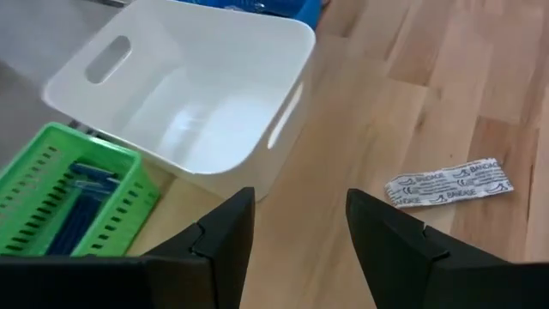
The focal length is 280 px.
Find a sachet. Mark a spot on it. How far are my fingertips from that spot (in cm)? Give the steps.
Where the fingertips would meet: pixel (302, 205), depth ≈ 11.0 cm
Sachet: pixel (447, 182), depth ≈ 21.1 cm
Ahead = object depth - fingertip depth = 21.1 - 11.0 = 10.1 cm
Right of the fingertips ≈ 12.1 cm
Down from the fingertips ≈ 0.1 cm
Straight-line distance = √(ahead² + right² + down²) = √(10.1² + 12.1² + 0.1²) = 15.8 cm
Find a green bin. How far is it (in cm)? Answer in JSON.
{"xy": [51, 163], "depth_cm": 24.3}
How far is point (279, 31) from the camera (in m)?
0.22
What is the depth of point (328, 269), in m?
0.20
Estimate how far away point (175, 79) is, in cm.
31.4
